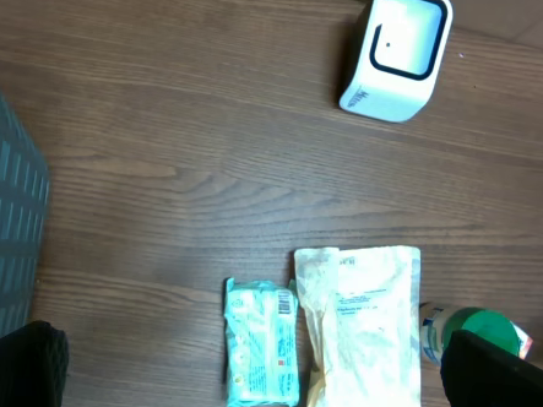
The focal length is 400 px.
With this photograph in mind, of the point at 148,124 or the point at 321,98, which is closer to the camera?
the point at 148,124

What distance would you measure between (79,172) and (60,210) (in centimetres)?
4.3

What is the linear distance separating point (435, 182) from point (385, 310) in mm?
174

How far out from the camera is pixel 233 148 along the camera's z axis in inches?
17.46

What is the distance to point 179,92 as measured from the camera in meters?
0.440

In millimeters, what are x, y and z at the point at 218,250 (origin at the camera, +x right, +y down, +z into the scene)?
(-57, 50, 423)

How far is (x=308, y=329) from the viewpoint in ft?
1.406

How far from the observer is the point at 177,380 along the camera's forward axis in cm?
39.4

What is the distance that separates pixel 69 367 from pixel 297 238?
0.264 metres

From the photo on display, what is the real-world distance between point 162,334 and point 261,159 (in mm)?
213

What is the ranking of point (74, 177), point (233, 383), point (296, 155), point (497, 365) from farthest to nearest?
point (296, 155) → point (74, 177) → point (233, 383) → point (497, 365)

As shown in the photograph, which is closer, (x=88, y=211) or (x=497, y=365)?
(x=497, y=365)

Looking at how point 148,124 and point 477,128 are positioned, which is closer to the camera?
point 148,124

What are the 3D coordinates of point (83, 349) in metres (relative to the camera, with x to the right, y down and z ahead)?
(-0.184, 0.144, 0.380)

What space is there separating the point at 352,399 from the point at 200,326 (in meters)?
0.164

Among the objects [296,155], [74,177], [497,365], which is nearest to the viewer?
[497,365]

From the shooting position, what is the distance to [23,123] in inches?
15.66

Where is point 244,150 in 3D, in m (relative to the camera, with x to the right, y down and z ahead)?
(-0.031, -0.060, 0.446)

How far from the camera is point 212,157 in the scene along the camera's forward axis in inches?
17.19

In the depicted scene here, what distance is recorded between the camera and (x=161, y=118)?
43.1 centimetres

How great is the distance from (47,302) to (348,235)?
323 mm

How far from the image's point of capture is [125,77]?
0.429 metres

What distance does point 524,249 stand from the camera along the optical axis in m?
0.504
